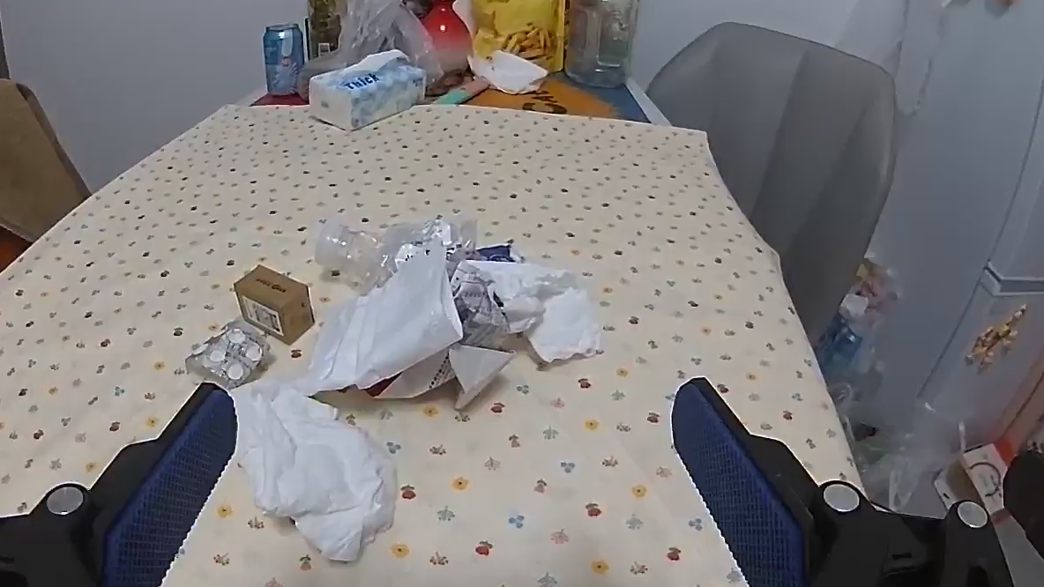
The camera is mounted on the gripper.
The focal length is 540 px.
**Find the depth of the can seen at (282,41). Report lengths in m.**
0.787 m

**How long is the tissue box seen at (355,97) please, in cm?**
15.8 cm

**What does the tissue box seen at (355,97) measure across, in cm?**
7.9 cm

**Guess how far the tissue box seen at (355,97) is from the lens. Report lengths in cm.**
65.5 cm

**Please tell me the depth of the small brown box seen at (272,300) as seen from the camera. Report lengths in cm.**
32.4 cm

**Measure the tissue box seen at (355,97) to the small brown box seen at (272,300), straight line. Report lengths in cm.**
39.3 cm

